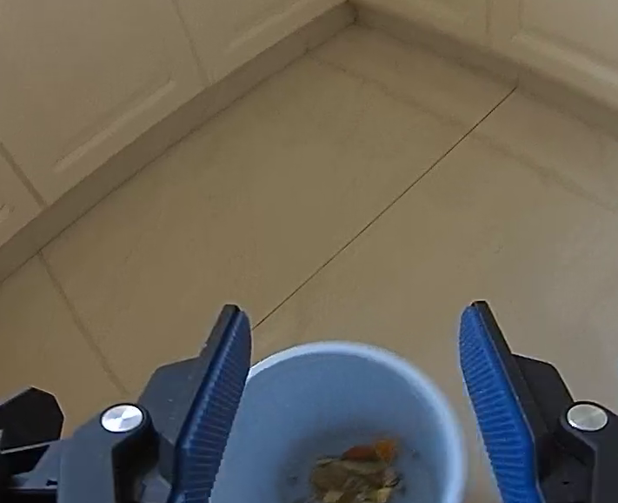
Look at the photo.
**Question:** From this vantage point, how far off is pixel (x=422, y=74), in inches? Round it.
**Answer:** I'd estimate 44 inches.

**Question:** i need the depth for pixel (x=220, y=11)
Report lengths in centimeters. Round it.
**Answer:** Maybe 101 centimeters.

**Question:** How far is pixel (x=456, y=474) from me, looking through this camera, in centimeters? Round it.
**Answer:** Looks like 42 centimeters.

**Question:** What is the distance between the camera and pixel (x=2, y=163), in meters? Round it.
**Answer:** The camera is 0.87 meters from pixel (x=2, y=163).

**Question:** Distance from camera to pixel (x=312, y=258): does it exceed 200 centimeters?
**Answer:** No.

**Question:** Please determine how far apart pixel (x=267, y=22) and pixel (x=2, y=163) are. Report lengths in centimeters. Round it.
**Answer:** Approximately 64 centimeters.

